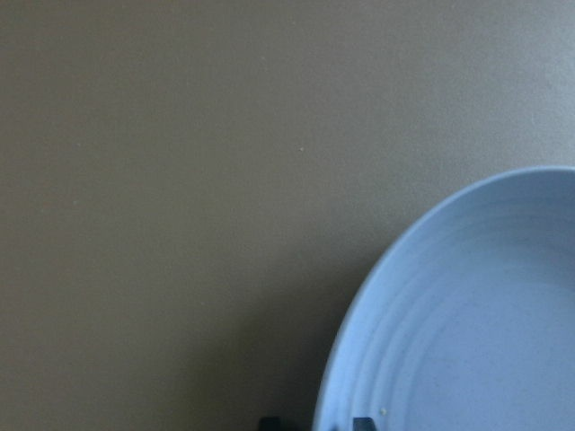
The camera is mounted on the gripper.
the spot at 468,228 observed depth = 16.9 cm
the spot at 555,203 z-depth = 17.1 cm
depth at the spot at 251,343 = 15.6 cm
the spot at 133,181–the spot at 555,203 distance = 16.9 cm
